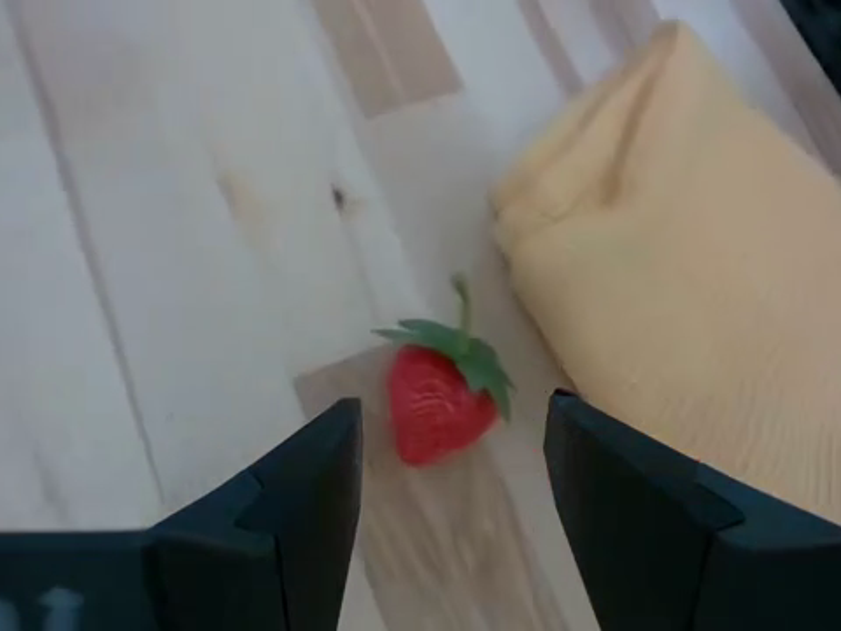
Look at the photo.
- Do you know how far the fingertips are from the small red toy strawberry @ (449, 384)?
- 3.1 centimeters
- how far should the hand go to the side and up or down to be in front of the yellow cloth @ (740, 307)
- right: 9.0 centimeters / up: 0.3 centimeters
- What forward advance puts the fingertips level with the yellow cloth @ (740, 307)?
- 6.1 centimeters
